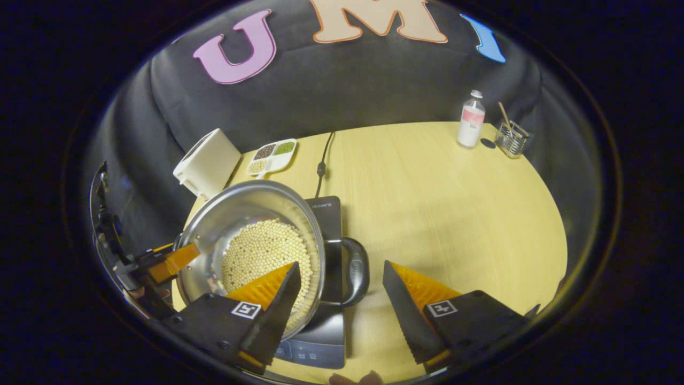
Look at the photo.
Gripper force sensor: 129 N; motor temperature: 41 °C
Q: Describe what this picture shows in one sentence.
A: A fisheye view shows a two-jawed gripper over a light wooden table, with a metal pot of pale round pieces on a black cooktop, a sectioned white dish, a bottle, a small wire holder and large colourful letters on a dark backdrop.
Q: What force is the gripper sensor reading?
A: It reads 129 N.
Q: Find the distance between the pot located at <240, 206> and the camera.
A: Approx. 25.1cm
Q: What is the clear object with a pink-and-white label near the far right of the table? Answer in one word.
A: Bottle
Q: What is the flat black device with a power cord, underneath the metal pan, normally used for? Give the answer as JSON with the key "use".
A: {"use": "heating food for cooking"}
